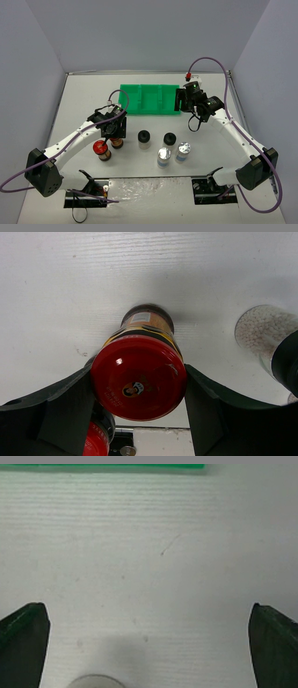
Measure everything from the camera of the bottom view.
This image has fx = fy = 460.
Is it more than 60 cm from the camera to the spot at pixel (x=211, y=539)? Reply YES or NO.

NO

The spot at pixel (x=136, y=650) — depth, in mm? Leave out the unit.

363

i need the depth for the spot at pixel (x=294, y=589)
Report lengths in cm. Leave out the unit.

34.6

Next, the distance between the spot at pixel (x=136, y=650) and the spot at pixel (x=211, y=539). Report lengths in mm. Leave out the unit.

104

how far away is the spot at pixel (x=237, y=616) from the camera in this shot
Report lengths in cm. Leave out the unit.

35.2

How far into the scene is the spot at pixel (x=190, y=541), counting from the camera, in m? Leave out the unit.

0.350

